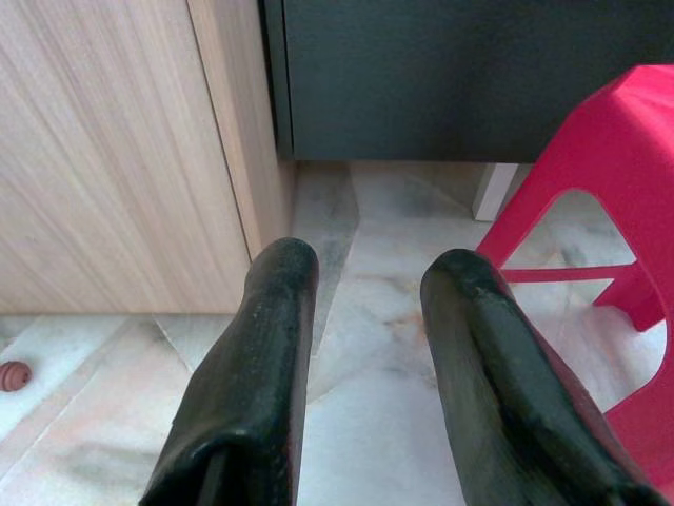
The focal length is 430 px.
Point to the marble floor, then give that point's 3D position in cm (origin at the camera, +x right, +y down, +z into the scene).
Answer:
(391,348), at (8.2, 15.1, 66.1)

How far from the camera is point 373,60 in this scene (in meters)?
0.47

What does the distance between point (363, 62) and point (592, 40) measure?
24.3 cm

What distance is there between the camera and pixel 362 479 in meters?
0.54

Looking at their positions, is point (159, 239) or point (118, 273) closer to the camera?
point (159, 239)

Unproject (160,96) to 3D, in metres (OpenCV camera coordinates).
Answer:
(-0.129, -0.112, 0.312)

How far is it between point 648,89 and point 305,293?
13.33 inches

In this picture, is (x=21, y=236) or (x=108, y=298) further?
(x=108, y=298)

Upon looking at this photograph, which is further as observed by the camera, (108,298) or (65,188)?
(108,298)

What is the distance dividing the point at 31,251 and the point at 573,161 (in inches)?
21.33

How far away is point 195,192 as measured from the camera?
0.39m

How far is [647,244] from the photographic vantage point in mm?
267

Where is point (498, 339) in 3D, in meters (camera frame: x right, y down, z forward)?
(0.024, 0.014, 0.065)

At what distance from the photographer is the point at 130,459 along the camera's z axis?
556mm

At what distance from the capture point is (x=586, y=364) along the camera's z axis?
0.65 meters

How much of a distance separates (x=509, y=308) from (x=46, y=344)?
2.479 feet

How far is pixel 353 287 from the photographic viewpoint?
731 millimetres

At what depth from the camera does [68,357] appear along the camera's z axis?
0.64m
